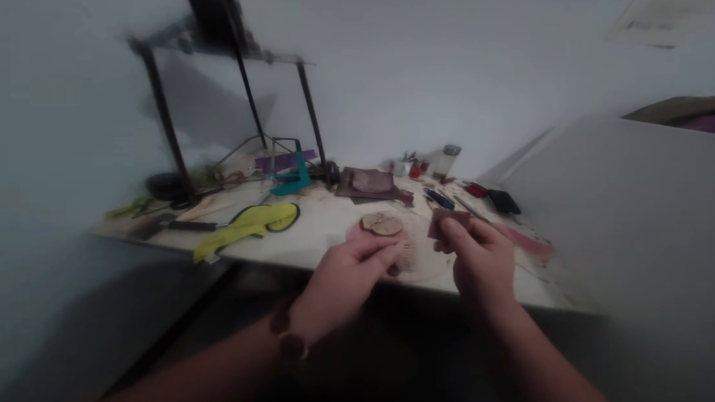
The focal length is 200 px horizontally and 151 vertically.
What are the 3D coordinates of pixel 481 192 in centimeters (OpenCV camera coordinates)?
(50.1, -4.6, 78.2)

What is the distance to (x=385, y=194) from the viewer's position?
744 mm

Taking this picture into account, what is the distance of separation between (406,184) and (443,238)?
1.953 feet

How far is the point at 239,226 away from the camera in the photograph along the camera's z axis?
54.2 centimetres

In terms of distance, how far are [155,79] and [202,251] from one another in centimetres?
45.7

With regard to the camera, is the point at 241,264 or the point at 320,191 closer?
the point at 320,191

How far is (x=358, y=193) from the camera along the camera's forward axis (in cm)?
74.1

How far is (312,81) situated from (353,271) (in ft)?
4.661

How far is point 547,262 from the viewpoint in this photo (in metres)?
0.530

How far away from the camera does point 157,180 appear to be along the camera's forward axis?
605mm

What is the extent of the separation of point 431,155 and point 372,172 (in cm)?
30.2

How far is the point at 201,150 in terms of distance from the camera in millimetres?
726

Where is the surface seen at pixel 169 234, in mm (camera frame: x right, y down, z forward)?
(-442, 103, 530)

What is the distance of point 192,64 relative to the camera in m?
0.681

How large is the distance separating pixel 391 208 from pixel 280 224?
1.113 ft

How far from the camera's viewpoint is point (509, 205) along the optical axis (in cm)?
71.4

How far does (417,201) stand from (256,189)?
56.0 centimetres

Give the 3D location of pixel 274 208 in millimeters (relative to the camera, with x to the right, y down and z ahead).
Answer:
(-228, 24, 593)

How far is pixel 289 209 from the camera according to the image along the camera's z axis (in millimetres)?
603
